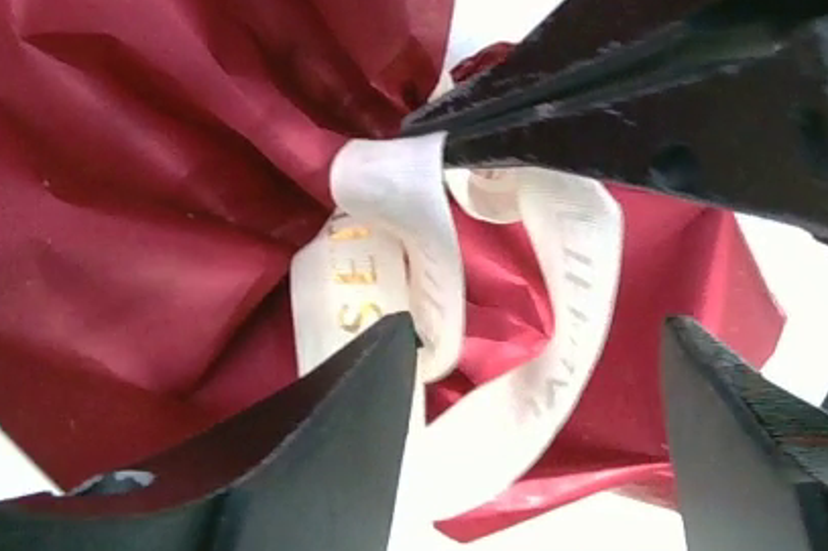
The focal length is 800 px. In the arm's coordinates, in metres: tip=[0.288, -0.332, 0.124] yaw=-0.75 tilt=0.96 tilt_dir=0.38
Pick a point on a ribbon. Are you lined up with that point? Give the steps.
Ribbon: pixel (379, 249)
Spot straight below the gripper: (443, 317)
Offset right in the picture ≈ -0.009 m
Offset up in the picture ≈ 0.014 m
Picture right, in the arm's axes = (cos(yaw), sin(yaw)) = (cos(-0.75), sin(-0.75)) = (0.732, -0.682)
Picture up, in the arm's axes = (-sin(yaw), cos(yaw)) = (0.682, 0.732)
Move = offset right × picture right + offset up × picture up = -0.009 × (0.732, -0.682) + 0.014 × (0.682, 0.732) = (0.003, 0.016) m
New position = tip + move = (0.288, -0.332) + (0.003, 0.016) = (0.291, -0.316) m
Distance to move = √(0.003² + 0.016²) = 0.016 m
Lined up (within 0.02 m)? 0.016 < 0.02, so yes
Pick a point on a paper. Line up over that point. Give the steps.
Paper: pixel (153, 86)
Spot straight below the gripper: (443, 317)
Offset right in the picture ≈ -0.053 m
Offset up in the picture ≈ 0.050 m
Picture right, in the arm's axes = (cos(yaw), sin(yaw)) = (cos(-0.75), sin(-0.75)) = (0.732, -0.682)
Picture up, in the arm's axes = (-sin(yaw), cos(yaw)) = (0.682, 0.732)
Move = offset right × picture right + offset up × picture up = -0.053 × (0.732, -0.682) + 0.050 × (0.682, 0.732) = (-0.005, 0.073) m
New position = tip + move = (0.288, -0.332) + (-0.005, 0.073) = (0.283, -0.259) m
Distance to move = √((-0.005)² + 0.073²) = 0.073 m
Lined up to begin with (within 0.02 m)? 0.073 ≥ 0.02, so no
